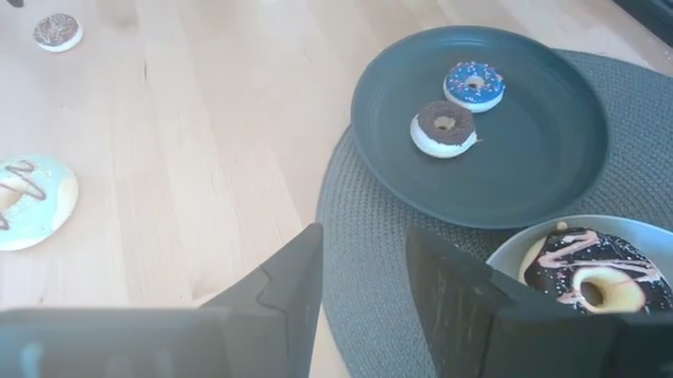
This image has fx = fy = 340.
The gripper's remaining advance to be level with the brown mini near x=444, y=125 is 0.178 m.
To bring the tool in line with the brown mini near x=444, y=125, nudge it right.
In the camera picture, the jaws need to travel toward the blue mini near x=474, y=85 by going up.
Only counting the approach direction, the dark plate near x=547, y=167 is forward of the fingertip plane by 0.155 m.
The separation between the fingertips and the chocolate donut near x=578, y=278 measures 0.171 m.
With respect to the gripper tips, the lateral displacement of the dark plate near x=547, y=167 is 0.154 m to the right.
